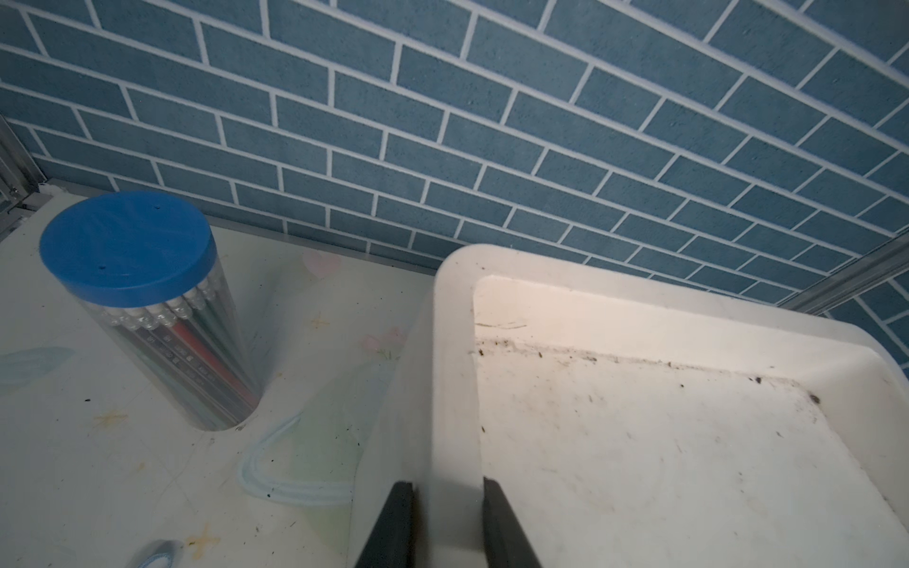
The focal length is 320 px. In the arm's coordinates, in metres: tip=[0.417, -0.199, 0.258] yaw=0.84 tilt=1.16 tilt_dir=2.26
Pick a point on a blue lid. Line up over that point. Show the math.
Blue lid: at (128, 247)
Spot straight below the gripper: (444, 484)
Error right in the picture ~ -0.151 m
Error up in the picture ~ 0.102 m
Picture right, in the arm's axes = (cos(yaw), sin(yaw)) = (cos(0.84), sin(0.84)) = (0.667, 0.745)
Picture up, in the arm's axes = (-sin(yaw), cos(yaw)) = (-0.745, 0.667)
Move = error right * picture right + error up * picture up = -0.151 * (0.667, 0.745) + 0.102 * (-0.745, 0.667) = (-0.177, -0.044) m
Goal = tip + move = (0.417, -0.199) + (-0.177, -0.044) = (0.240, -0.243) m
Length of the move = sqrt((-0.177)**2 + (-0.044)**2) = 0.182 m
Lined up before moving (within 0.02 m)? 0.182 >= 0.02, so no
